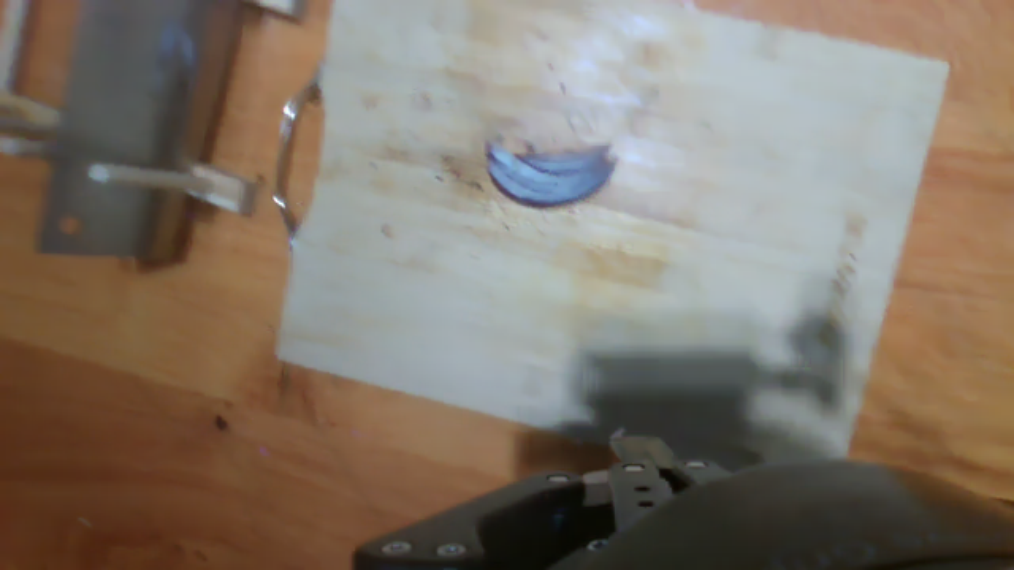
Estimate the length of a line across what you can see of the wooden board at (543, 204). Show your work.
Physical size ≈ 32.4 cm
Endpoints: (320, 169), (896, 260)
Size in the image = √((896 - 320)² + (260 - 169)²) = 583 px
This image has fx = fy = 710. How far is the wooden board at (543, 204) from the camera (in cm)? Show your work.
Distance from the camera = focal length × physical size / size in the image = 710 × 32.4 / 583 = 39.5 cm
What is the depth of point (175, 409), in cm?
46.3
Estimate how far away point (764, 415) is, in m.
0.401
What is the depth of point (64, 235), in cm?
36.8
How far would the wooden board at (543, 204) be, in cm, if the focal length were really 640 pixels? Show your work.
Distance from the camera = focal length × physical size / size in the image = 640 × 32.4 / 583 = 35.6 cm
